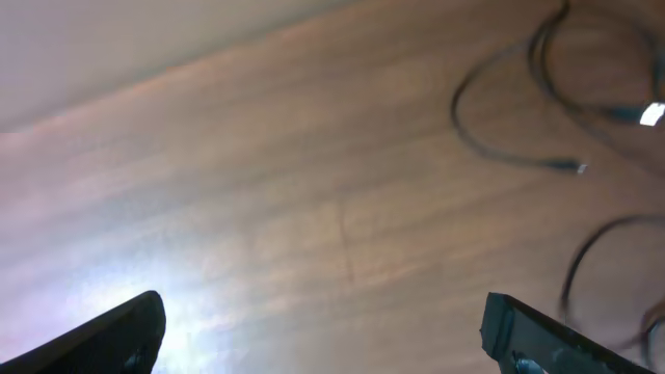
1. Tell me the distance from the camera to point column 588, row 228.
about 31.7 centimeters
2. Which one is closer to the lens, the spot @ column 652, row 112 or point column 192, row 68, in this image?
the spot @ column 652, row 112
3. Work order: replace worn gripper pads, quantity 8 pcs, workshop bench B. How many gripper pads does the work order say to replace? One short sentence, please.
The work order says to replace 8 gripper pads.
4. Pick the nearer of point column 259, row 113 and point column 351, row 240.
point column 351, row 240
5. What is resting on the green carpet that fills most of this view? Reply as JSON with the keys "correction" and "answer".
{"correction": "The surface is brown and looks like wood, not green carpet.", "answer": "dark cables"}
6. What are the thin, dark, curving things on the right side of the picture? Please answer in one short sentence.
They look like thin black cables.
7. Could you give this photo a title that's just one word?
Cables
